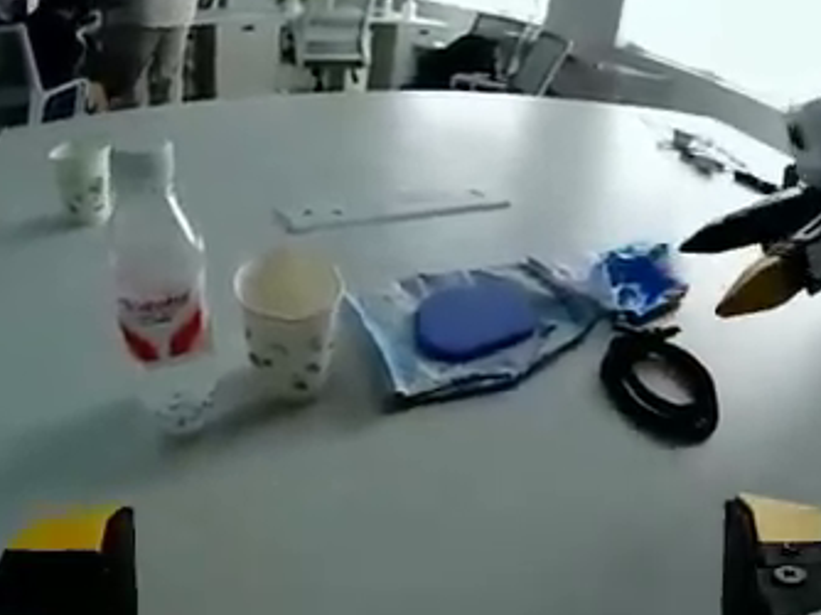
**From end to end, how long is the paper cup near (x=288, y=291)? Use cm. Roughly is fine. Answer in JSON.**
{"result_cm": 10}

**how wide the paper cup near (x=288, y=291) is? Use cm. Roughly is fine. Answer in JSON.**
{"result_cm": 5}

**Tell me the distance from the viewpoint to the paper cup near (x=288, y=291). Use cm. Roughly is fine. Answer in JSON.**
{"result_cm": 33}

